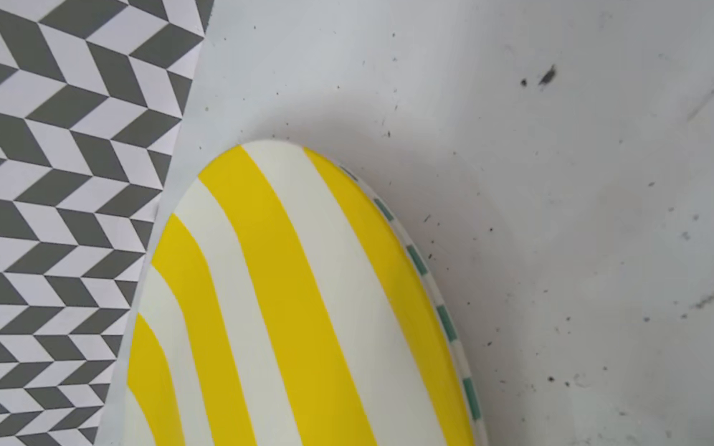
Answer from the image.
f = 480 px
How much distance separates the camera from pixel (324, 18) in centimeters? Return JSON.
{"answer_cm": 19.2}

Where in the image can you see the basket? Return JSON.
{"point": null}

Along the optical axis, what's the offset from pixel (646, 142) to the yellow-striped plate at (300, 400) in centimeters? Return JSON.
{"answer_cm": 5.5}

Next: depth of pixel (43, 429) minus depth of pixel (296, 280). Use centimeters. Return JSON.
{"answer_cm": 23.6}

